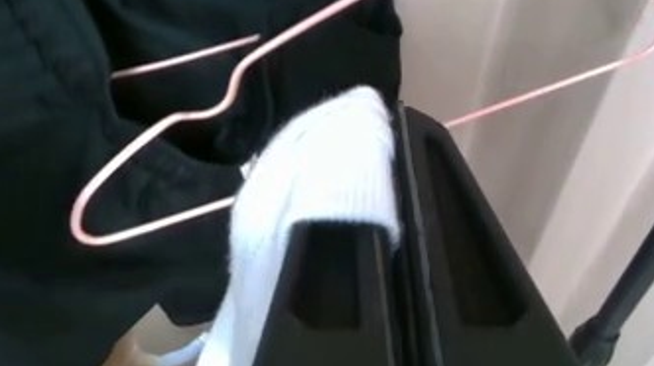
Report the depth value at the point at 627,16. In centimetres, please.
56.0cm
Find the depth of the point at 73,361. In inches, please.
26.4in
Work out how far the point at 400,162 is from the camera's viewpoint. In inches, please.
4.7in
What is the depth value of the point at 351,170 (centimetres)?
11.3cm
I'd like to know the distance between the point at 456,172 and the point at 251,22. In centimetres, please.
42.6cm
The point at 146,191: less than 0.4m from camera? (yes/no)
No
